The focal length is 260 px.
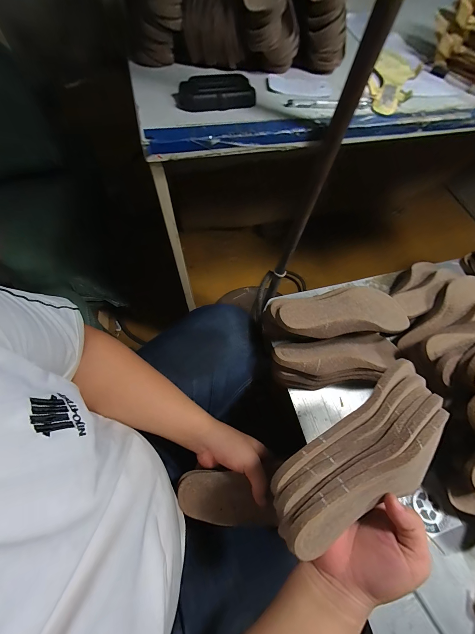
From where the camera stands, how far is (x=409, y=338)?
0.49 meters

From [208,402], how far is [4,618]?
0.34 meters

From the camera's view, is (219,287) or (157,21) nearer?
(157,21)

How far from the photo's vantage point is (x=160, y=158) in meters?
0.35

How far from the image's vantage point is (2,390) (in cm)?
18.7

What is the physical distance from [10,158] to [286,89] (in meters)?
0.84

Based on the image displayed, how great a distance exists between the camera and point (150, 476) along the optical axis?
12.83 inches

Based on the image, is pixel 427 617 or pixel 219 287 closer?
pixel 427 617

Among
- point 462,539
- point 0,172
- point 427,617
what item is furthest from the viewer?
point 0,172

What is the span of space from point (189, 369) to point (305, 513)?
266 mm

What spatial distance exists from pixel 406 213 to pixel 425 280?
3.329 feet

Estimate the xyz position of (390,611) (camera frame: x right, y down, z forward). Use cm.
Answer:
(22.5, 43.4, 37.7)

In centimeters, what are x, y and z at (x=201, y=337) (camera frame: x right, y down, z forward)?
(-6.2, 3.5, 44.6)

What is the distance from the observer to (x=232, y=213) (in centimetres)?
113.3

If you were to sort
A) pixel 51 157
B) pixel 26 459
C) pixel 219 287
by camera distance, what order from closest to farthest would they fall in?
pixel 26 459, pixel 51 157, pixel 219 287

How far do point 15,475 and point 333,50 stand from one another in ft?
2.21

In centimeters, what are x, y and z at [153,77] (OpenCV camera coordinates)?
(-13.4, -38.5, 41.1)

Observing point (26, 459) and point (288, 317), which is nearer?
point (26, 459)

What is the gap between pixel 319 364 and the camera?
1.446 ft

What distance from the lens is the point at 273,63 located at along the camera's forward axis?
420 mm

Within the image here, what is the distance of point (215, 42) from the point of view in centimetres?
40.3

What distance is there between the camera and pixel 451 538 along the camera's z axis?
410mm

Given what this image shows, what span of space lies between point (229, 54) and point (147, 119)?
188 mm
